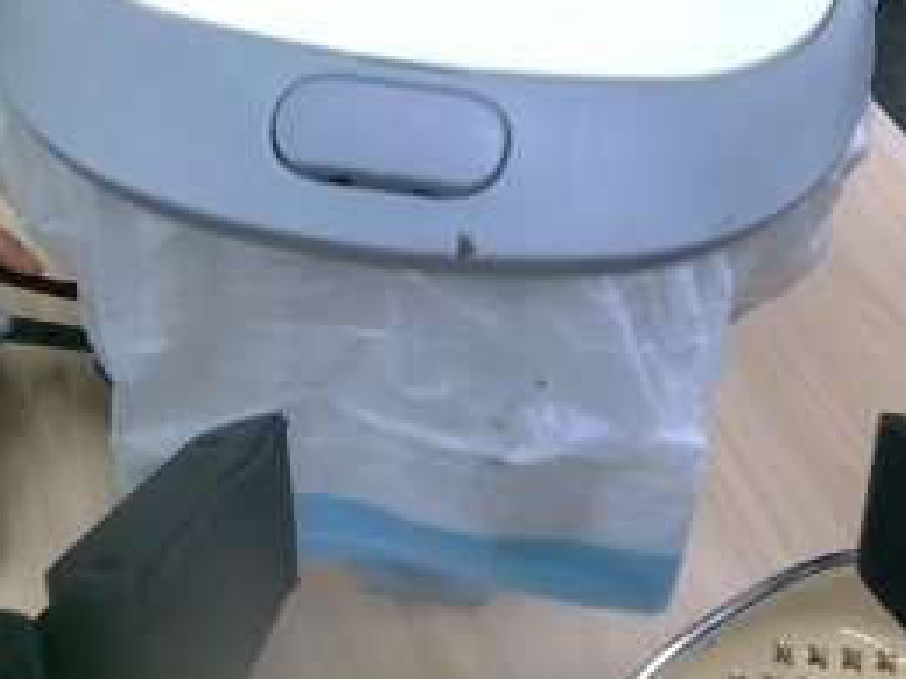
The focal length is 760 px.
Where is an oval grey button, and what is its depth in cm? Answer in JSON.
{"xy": [369, 134], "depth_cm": 13.4}
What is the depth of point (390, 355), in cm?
15.5
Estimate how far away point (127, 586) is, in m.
0.063
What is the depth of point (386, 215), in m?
0.131
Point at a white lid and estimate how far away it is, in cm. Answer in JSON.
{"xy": [533, 33], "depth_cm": 14.3}
